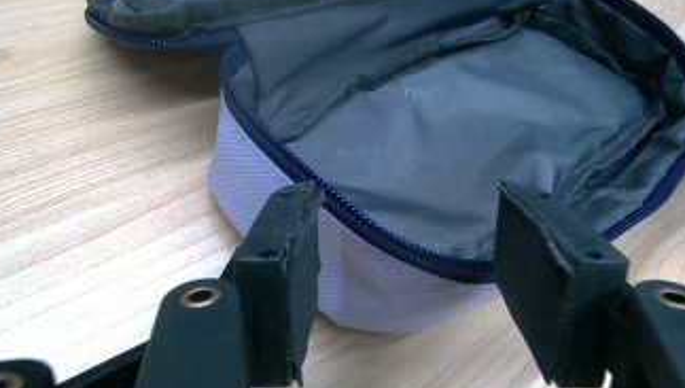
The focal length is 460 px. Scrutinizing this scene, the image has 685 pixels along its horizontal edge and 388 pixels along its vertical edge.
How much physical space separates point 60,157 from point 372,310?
0.125 m

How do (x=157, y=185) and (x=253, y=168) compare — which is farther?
(x=157, y=185)

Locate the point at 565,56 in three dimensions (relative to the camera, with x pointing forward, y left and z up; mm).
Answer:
(229, -114, 71)

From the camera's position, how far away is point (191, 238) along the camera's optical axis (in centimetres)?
15.1

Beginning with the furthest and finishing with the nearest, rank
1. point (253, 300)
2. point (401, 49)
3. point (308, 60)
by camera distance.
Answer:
point (401, 49)
point (308, 60)
point (253, 300)

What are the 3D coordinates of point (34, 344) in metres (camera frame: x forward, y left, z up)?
(0.124, 0.081, -0.040)

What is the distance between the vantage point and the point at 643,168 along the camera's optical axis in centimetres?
17.2

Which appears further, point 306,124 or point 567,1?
point 567,1

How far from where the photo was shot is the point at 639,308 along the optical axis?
0.208ft

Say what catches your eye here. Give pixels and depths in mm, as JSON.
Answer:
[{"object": "white outer wall", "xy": [380, 278], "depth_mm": 97}]

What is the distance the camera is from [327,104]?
7.47 inches

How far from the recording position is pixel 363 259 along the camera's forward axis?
9.6 centimetres

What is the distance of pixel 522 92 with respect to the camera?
20.5 centimetres

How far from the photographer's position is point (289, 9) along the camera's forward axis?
17.2cm

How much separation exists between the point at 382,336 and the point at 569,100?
14.0 centimetres

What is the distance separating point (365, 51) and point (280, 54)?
44 mm

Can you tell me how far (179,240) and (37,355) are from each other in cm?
4.7

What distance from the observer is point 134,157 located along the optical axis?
0.550 ft
